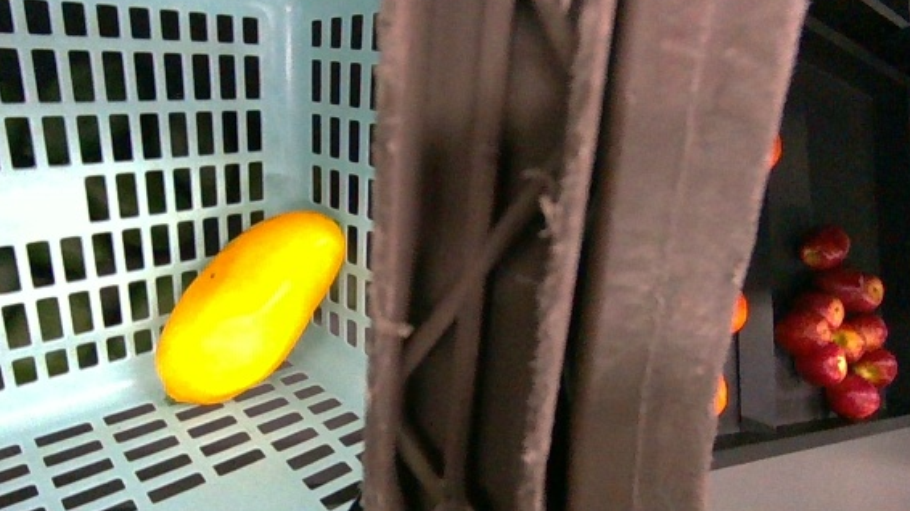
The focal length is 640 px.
### What is the length of the smooth yellow-orange oval mango at its widest or tallest, whichever is longer? Roughly is fine.
108 mm

### How wide do my fingers need to spread to hold the smooth yellow-orange oval mango? Roughly is fine.
56 mm

### Tell me how far into the scene the smooth yellow-orange oval mango sits, measured from the camera. Roughly is fine.
290 mm

